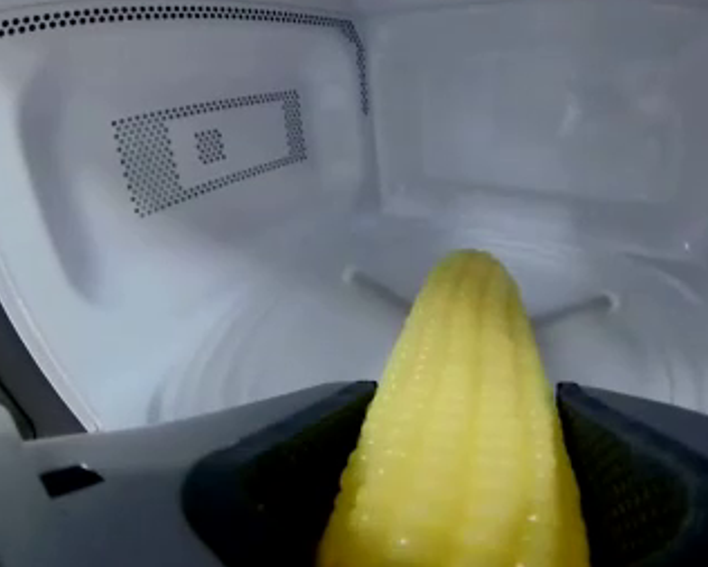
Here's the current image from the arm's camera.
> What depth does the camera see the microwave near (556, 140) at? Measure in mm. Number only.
194
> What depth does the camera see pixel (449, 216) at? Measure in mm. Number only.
275
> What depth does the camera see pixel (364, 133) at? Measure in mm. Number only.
273
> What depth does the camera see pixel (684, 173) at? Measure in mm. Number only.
144
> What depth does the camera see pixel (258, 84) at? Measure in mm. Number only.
205
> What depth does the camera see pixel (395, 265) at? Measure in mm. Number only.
235
